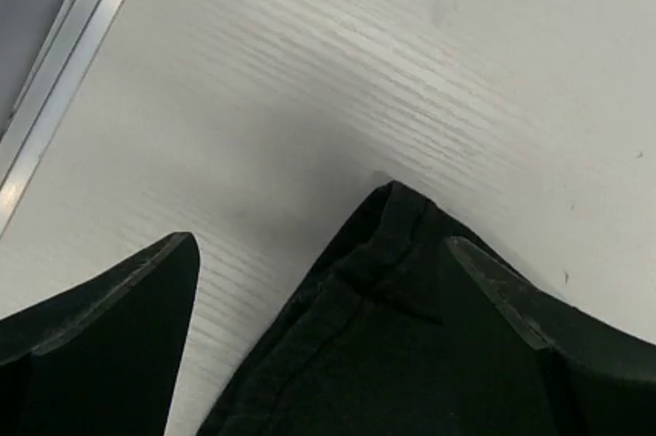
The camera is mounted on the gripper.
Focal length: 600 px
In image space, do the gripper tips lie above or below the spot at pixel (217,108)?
Below
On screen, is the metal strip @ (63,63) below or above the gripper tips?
Above
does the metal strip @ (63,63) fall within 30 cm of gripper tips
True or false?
True
